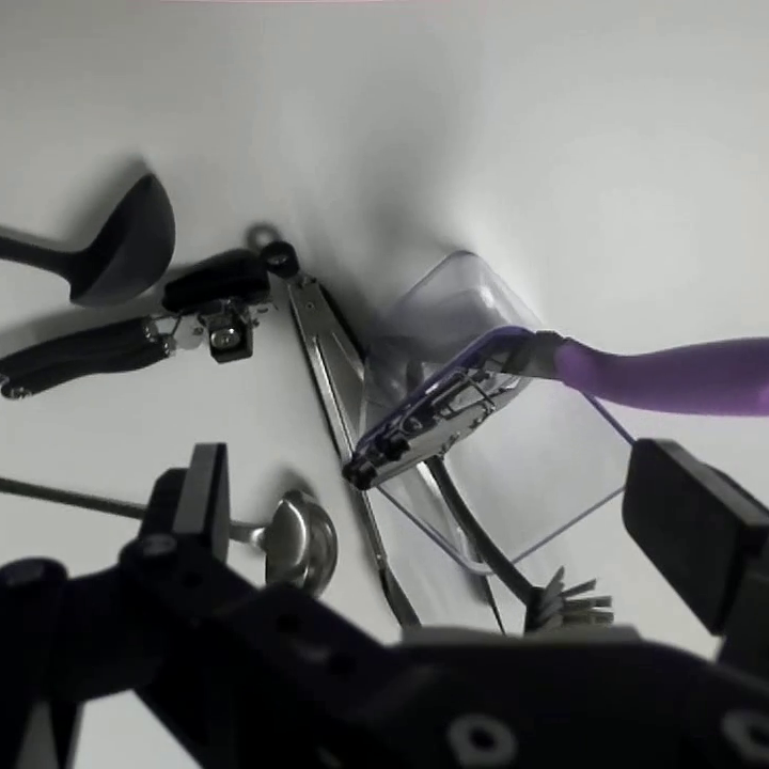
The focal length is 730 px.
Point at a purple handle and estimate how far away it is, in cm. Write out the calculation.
Pixel: (736, 377)
Endpoints: (726, 341), (726, 414)
Span in pixels = 414 - 341 = 73 px
Real span ≈ 2.4 cm
Depth = focal length × real span / span in pixels = 730 × 2.4 / 73 = 24.0 cm
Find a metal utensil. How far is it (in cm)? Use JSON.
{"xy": [299, 543], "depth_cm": 53.4}
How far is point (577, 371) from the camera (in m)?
0.299
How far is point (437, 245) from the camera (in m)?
0.474
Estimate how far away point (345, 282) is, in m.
0.489
